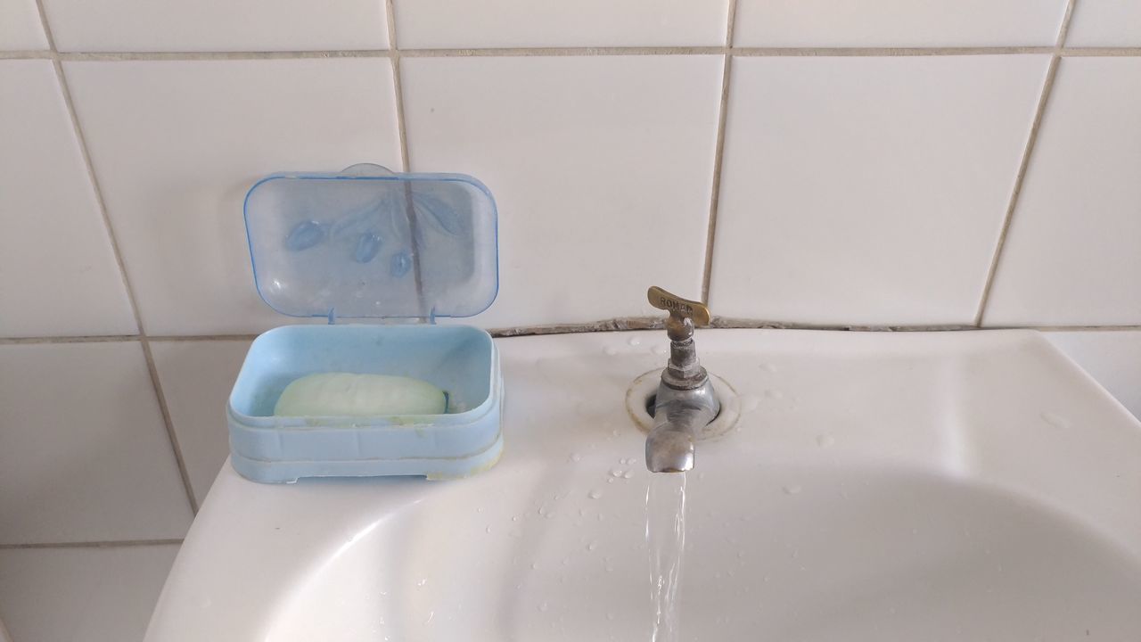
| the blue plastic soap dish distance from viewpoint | 48.5 centimeters |
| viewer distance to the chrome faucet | 44.7 centimeters |
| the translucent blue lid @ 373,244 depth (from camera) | 47.8 centimeters |
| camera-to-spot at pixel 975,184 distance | 47.2 centimeters |
